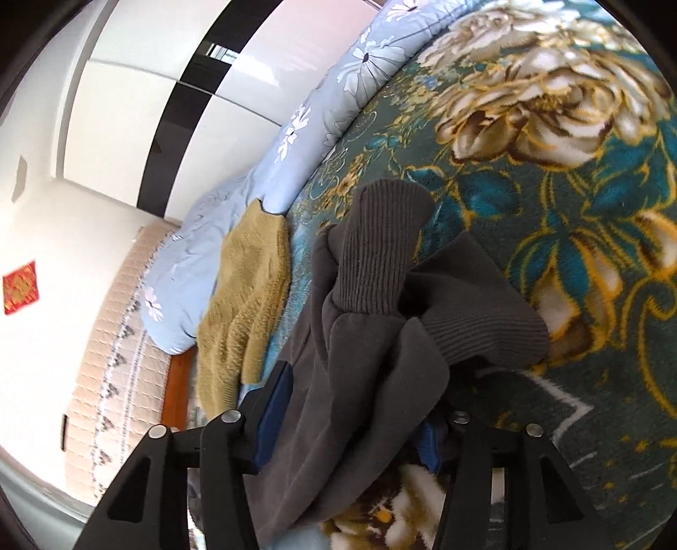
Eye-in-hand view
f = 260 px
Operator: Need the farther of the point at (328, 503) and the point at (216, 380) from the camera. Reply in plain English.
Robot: Out of the point at (328, 503) and the point at (216, 380), the one further from the camera is the point at (216, 380).
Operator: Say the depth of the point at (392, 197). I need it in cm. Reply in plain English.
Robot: The point at (392, 197) has a depth from the camera of 8.9 centimeters.
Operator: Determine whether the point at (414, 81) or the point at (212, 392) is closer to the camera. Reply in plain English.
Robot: In this photo, of the point at (414, 81) and the point at (212, 392), the one closer to the camera is the point at (414, 81).
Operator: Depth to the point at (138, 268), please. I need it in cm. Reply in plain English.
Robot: In this image, the depth of the point at (138, 268) is roughly 118.6 centimeters.
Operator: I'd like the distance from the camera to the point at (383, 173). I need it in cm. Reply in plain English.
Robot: The point at (383, 173) sits 24.7 centimeters from the camera.
